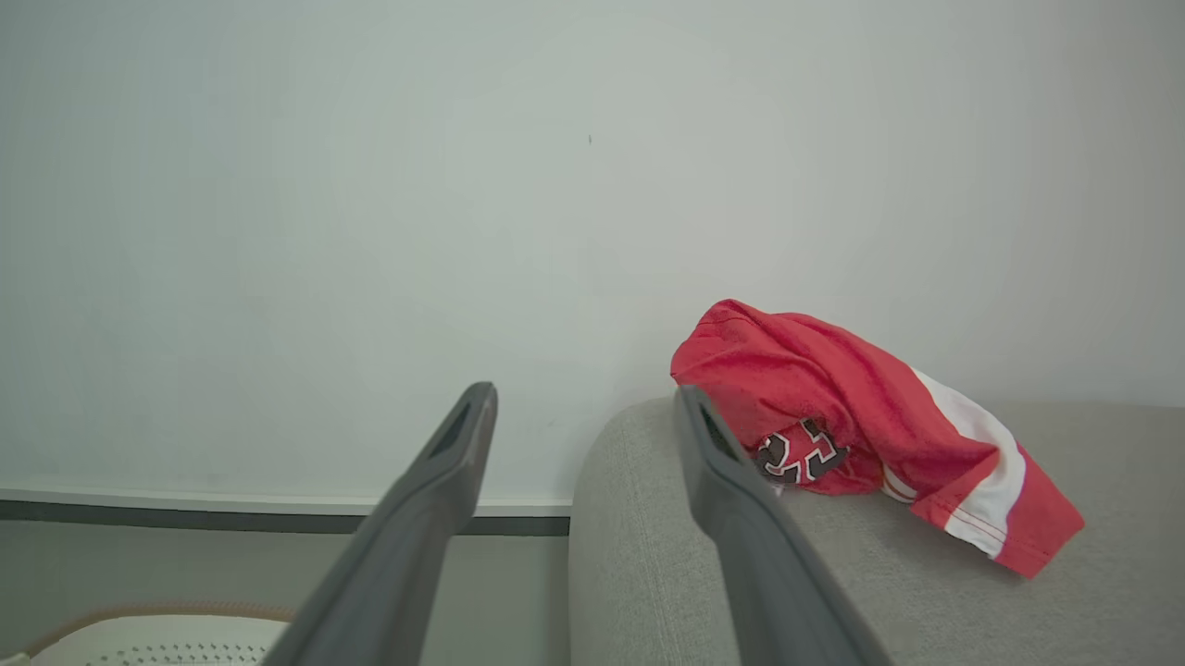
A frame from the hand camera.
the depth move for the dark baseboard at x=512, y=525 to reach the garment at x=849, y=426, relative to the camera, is closer
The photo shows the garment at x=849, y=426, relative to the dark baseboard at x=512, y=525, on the right.
